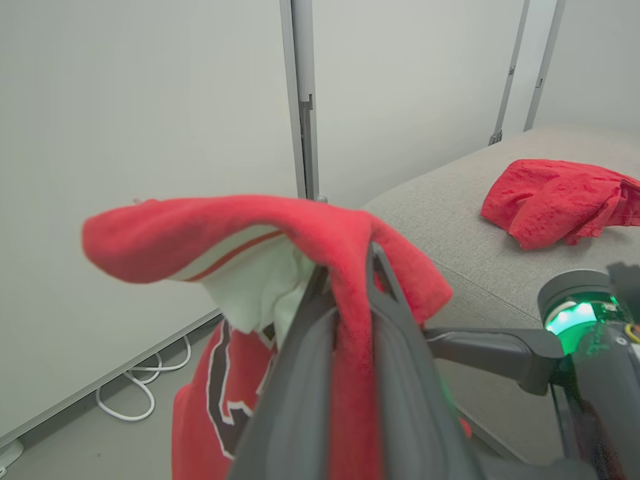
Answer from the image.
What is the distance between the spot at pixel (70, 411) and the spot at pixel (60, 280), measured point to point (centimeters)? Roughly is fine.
Roughly 33 centimeters in a straight line.
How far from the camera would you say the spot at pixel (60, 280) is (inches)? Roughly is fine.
Roughly 22 inches from the viewpoint.
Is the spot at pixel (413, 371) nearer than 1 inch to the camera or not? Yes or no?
no
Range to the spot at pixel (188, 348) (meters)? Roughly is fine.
0.80 meters, roughly.
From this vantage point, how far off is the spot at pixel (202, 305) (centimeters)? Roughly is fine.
Depth: 76 centimeters.
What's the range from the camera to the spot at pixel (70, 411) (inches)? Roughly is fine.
Its depth is about 27 inches.
